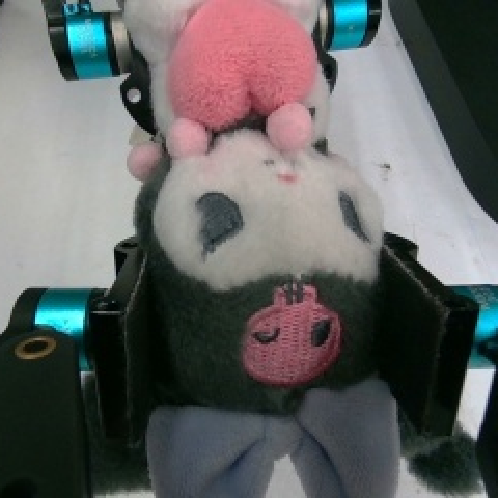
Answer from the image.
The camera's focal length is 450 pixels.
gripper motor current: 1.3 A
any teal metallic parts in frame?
Yes, on both sides.

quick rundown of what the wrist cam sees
A plush character with a white face and dark hood is upside down in view, between black gripper parts with teal cylinders. It has a pink heart shape and a grey-blue bow. The surface behind it is pale.

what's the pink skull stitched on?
It's on the dark fabric of the plush toy's head.

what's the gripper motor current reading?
The gripper motor current is 1.3 A.

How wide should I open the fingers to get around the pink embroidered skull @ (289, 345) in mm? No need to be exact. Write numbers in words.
fifteen millimetres

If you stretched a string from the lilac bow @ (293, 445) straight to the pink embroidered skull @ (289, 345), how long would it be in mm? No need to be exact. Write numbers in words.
sixteen millimetres

